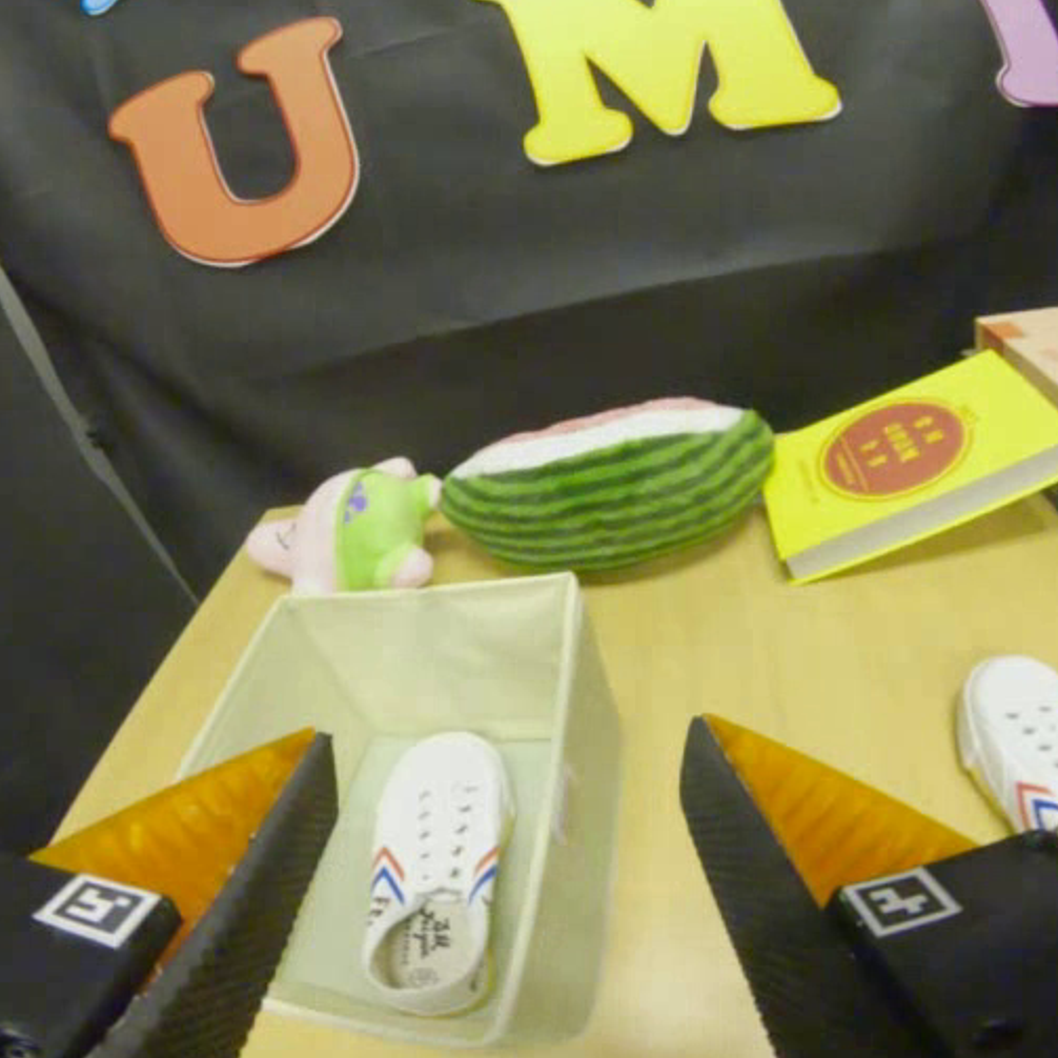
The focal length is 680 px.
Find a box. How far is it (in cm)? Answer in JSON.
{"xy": [394, 667], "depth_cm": 39.9}
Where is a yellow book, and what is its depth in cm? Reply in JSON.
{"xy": [947, 446], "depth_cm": 48.6}
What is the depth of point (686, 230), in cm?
66.4
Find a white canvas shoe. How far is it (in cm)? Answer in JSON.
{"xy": [442, 821], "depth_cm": 33.4}
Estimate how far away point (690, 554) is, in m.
0.60
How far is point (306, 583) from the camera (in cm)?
59.1
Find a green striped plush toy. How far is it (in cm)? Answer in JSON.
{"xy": [592, 495], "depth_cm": 52.4}
